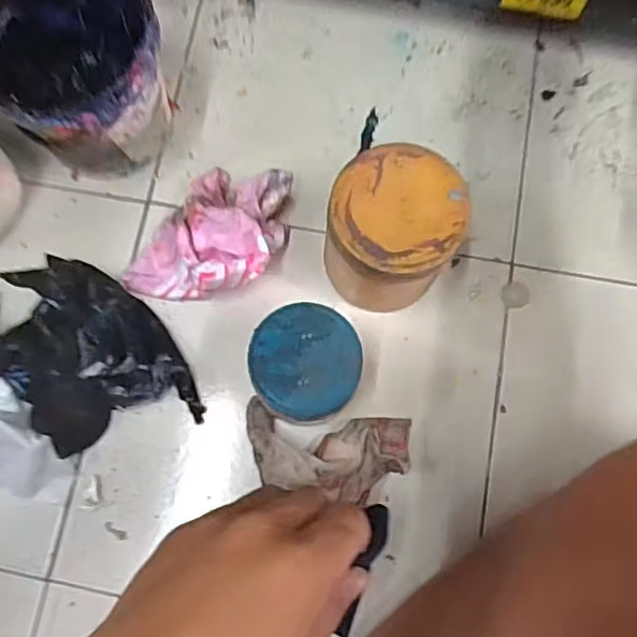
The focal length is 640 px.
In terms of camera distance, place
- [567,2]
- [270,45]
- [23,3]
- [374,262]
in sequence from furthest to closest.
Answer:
[270,45], [567,2], [23,3], [374,262]

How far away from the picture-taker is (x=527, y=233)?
520 mm

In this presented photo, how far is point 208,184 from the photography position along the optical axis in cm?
49.9

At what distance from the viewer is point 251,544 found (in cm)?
24.7

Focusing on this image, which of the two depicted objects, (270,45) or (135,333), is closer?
(135,333)

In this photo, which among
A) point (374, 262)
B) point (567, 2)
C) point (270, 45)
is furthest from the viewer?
point (270, 45)

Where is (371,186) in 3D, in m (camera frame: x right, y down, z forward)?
(0.034, -0.086, 0.414)

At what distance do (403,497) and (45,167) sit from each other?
1.292ft

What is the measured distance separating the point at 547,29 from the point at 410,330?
0.297 meters

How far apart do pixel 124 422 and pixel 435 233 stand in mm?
266

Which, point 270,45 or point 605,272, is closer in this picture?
point 605,272

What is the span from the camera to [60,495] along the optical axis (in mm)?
464

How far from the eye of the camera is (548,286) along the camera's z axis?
507 millimetres

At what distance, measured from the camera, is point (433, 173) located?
0.416m

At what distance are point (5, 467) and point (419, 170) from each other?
355 mm

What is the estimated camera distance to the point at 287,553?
245 mm

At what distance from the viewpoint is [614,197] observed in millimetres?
530

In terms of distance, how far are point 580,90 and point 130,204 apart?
0.392 m

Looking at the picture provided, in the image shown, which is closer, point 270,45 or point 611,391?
point 611,391

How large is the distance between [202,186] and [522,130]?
0.893ft

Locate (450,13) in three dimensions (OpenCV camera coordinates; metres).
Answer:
(0.116, -0.270, 0.567)

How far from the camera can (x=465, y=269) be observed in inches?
20.28

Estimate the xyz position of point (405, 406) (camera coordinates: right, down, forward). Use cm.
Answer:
(6.6, 6.7, 48.8)
